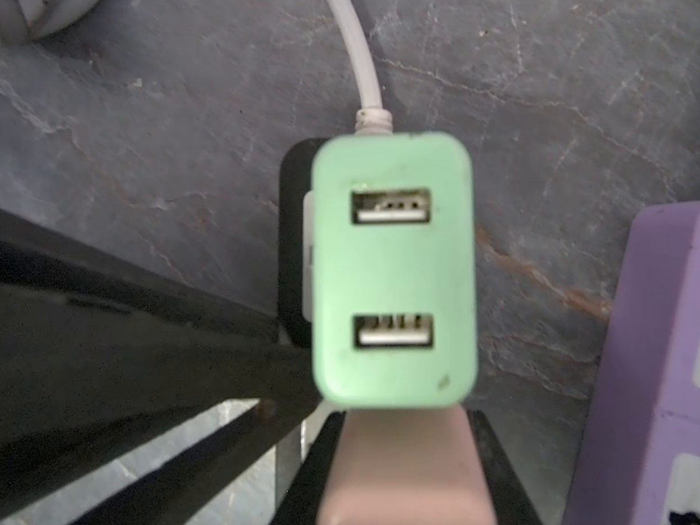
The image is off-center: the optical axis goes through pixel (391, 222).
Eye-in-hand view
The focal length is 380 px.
Query: If the camera's axes are x right, y down, z forward, what are the coordinates of the purple power strip relative to the camera, in m?
Result: [0.066, 0.049, 0.100]
Query: Taking the camera as the origin, where is the green USB plug? Express it as x, y, z in m along x right, y down, z forward.
Result: [-0.001, 0.005, 0.059]
